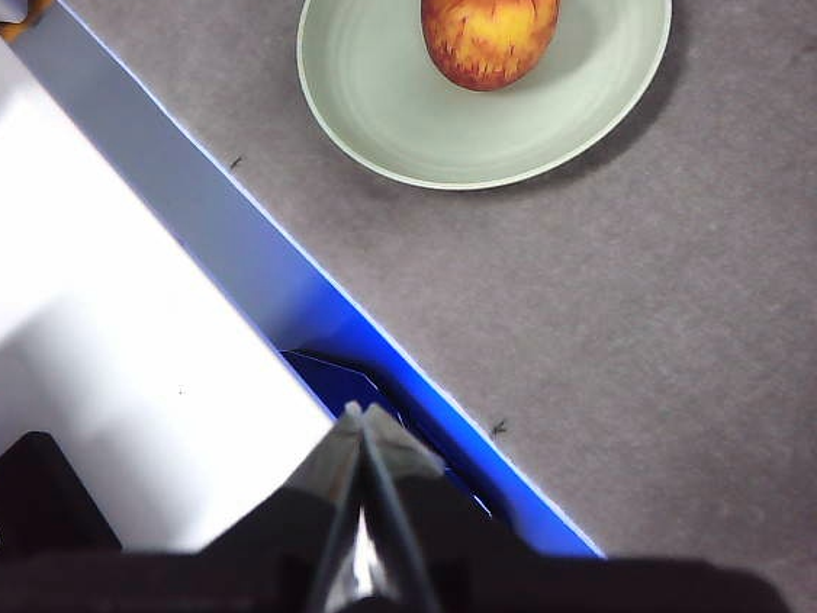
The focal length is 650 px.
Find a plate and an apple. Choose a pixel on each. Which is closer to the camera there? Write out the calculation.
Plate: at (425, 131), depth ≈ 37.2 cm
Apple: at (489, 5), depth ≈ 30.7 cm
Depths: 30.7 < 37.2
Answer: apple
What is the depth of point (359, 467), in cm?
11.3
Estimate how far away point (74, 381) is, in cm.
38.4
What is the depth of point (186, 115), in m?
0.414
